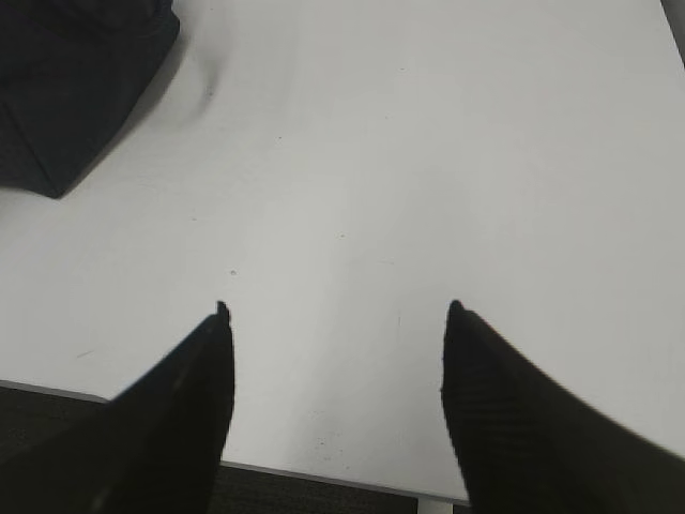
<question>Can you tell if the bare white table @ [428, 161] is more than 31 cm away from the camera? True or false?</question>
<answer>True.</answer>
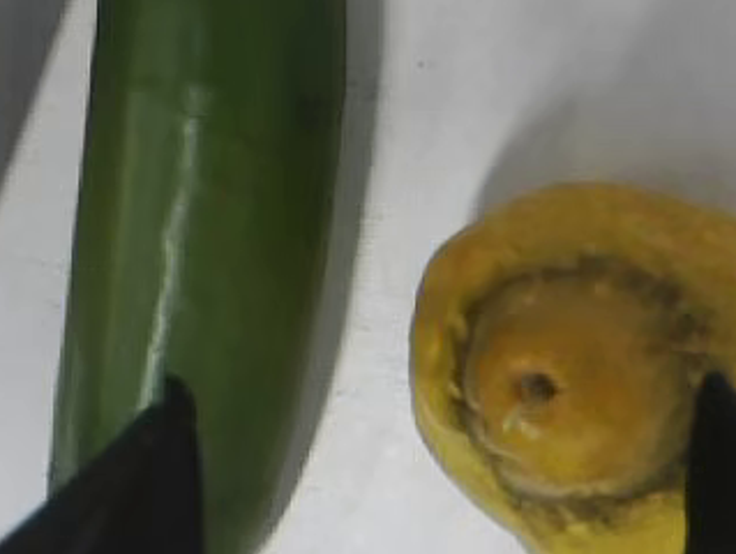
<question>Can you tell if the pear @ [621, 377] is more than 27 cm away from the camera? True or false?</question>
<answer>False.</answer>
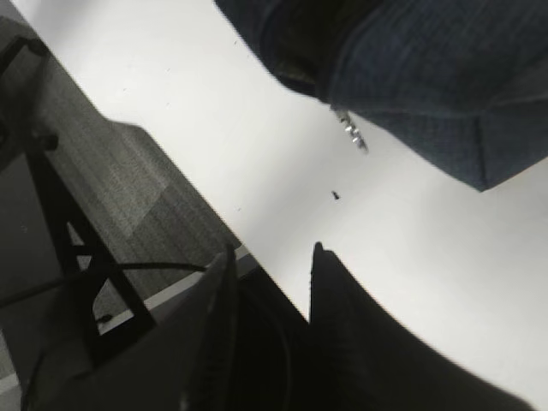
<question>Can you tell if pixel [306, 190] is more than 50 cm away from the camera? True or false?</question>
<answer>False.</answer>
